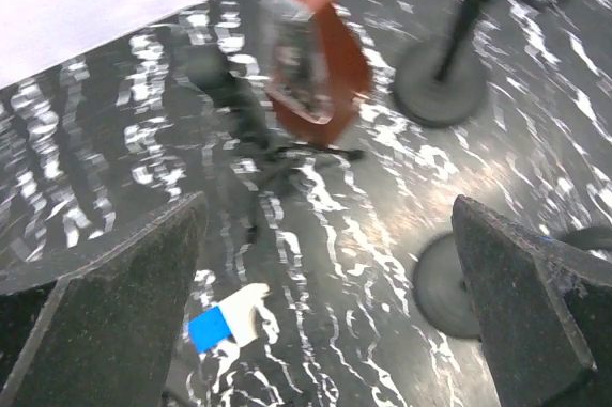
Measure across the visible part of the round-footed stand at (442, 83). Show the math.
Physical size ≈ 10.5 cm
Endpoints: (396, 72), (485, 94)
Size in pixels = √((485 - 396)² + (94 - 72)²) = 92 px
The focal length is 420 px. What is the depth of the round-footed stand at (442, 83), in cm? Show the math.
Distance from the camera = focal length × physical size / size in pixels = 420 × 10.5 / 92 = 47.9 cm
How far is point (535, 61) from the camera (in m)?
0.50
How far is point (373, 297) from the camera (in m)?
0.44
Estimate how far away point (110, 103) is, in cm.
52.2
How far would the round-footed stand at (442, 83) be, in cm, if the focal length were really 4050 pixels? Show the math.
Distance from the camera = focal length × physical size / size in pixels = 4050 × 10.5 / 92 = 462.2 cm
